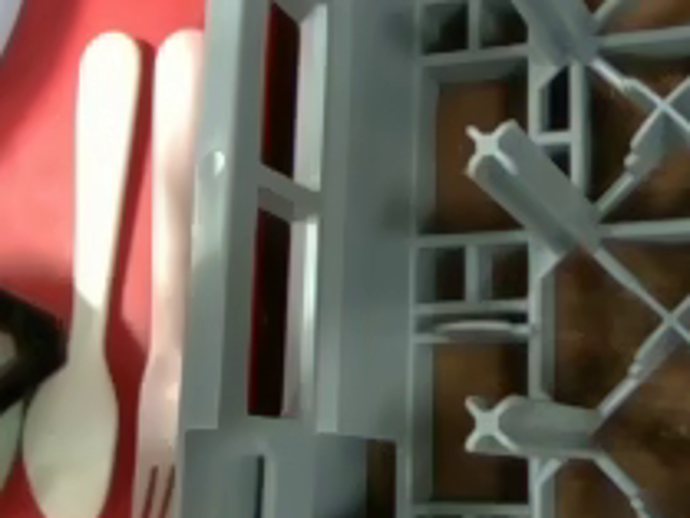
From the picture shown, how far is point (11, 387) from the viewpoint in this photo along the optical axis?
29.1 cm

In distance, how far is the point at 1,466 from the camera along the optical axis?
1.120 feet

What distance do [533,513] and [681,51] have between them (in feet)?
0.414

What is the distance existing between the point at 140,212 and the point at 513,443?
0.186 metres

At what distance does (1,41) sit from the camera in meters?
0.378

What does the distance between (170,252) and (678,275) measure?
153mm

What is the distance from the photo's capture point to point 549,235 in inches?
10.11

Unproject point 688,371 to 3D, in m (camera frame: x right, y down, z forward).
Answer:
(0.088, 0.029, 0.267)

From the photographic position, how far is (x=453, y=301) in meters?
0.287

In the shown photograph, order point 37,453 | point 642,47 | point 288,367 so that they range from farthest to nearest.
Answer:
1. point 37,453
2. point 642,47
3. point 288,367

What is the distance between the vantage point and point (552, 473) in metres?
0.270

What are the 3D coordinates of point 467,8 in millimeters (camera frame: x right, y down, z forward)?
(36, -72, 302)

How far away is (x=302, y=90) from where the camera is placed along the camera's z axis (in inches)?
10.53

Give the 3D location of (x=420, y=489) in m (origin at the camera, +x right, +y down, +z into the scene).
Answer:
(0.021, 0.061, 0.284)

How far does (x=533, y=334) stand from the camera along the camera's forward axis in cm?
27.4

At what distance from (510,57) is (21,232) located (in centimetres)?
17.7

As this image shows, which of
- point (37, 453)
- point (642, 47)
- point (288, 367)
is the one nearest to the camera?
point (288, 367)

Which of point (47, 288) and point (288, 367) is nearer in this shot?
point (288, 367)

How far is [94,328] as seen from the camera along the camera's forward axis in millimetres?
343

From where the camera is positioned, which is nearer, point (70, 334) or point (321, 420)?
point (321, 420)

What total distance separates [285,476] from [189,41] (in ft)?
0.544

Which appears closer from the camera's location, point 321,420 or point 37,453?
point 321,420

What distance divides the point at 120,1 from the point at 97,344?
117 millimetres
